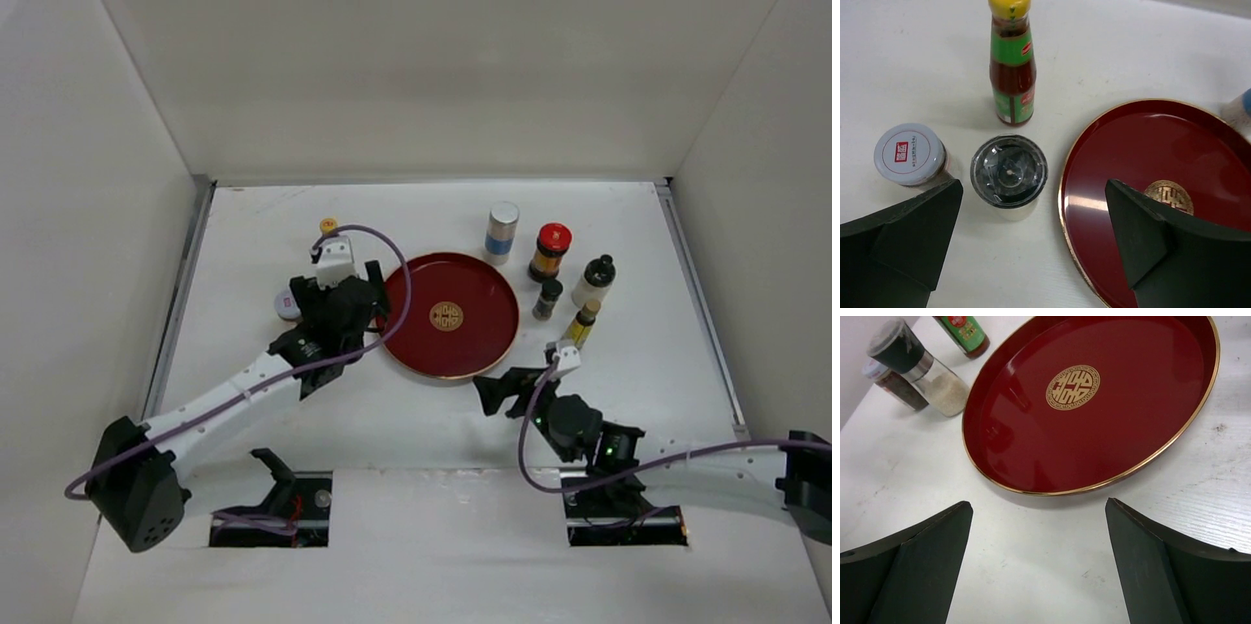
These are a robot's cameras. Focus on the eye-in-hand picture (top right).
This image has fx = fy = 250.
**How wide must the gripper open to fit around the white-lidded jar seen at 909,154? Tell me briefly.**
Just about 6.1 centimetres.

